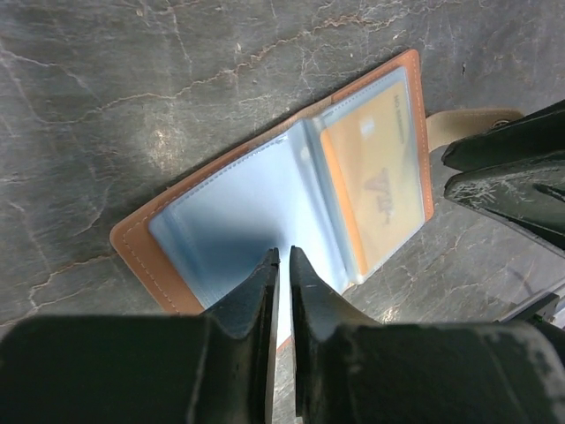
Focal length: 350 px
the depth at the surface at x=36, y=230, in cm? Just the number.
10.3
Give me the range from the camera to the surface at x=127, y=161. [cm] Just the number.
11.1
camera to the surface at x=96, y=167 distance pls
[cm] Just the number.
10.7
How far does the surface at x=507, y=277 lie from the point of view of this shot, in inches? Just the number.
14.2
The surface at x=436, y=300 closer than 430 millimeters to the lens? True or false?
true
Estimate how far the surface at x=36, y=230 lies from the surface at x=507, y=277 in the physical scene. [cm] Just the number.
40.5
